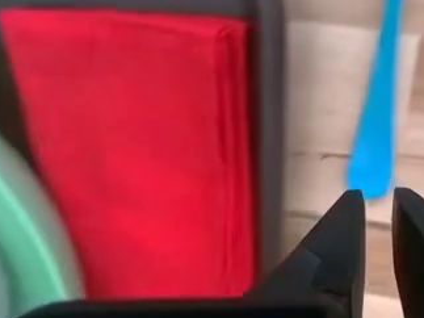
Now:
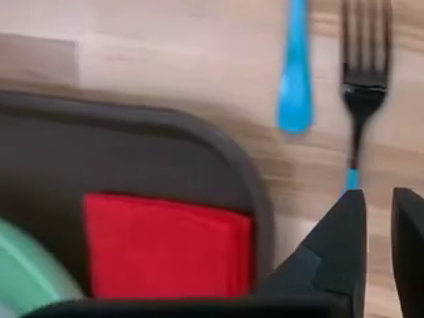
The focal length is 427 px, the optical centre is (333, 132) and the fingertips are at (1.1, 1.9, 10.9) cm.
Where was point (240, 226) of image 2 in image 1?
[237, 34]
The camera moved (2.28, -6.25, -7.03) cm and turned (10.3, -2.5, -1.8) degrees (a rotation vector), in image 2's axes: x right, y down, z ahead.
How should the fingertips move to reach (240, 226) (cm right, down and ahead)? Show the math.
Match in image 1: (237, 34)
Lens distortion: small
With the camera's turn undone = (237, 34) rotated by (-10.3, 2.5, 1.8) degrees = (260, 110)
Shift in y = 110 − 226 = -116 px
Pixels from centre = 110 − 132 = -22 px
Depth = (focal length × move down − pixels from centre × move ahead) / shift = (427 × (-6.25) − (-22) × (-7.03)) / (-116) = (-2668.75 − 154.66) / (-116) = -2823.41 / (-116) = 24.3 cm
Right of the camera = (x − centre x) × depth / focal length = (240 − 333) × 24.3 / 427 = -5.3 cm
Down from the camera = (y − centre y) × depth / focal length = (226 − 132) × 24.3 / 427 = 5.3 cm
Offset = (right, down, depth) − fingertips = (-5.3, 5.3, 24.3) − (1.1, 1.9, 10.9) = (-6.4, 3.4, 13.4) cm
Is that point where the fingertips would close? no
